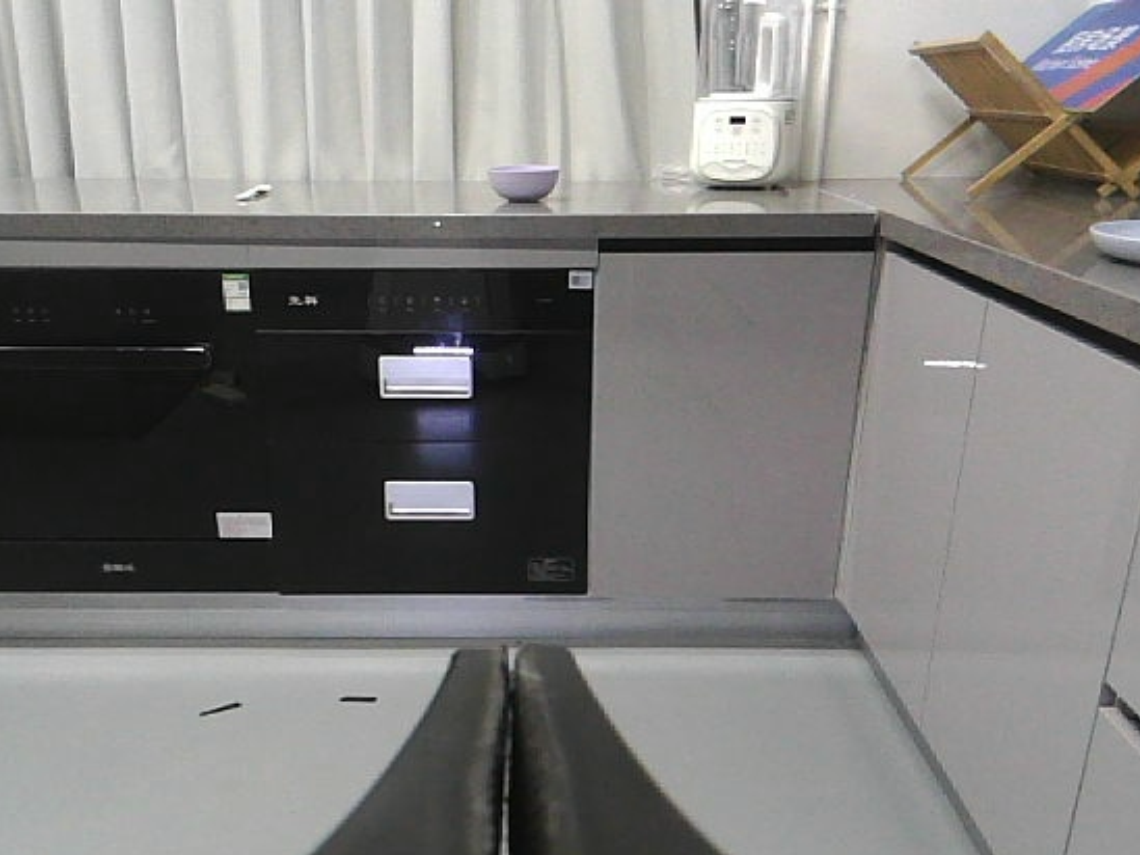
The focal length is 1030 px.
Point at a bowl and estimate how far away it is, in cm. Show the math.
Position in the image: (524, 179)
Opposite edges: (491, 183), (557, 183)
Apparent size = 557 - 491 = 66 px
Actual size ≈ 11.7 cm
Depth = focal length * actual size / apparent size = 1030 * 11.7 / 66 = 182.6 cm
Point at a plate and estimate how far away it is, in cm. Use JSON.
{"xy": [1138, 243], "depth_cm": 113.4}
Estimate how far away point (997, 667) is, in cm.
126.5
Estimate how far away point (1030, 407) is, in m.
1.168
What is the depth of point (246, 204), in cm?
182.0
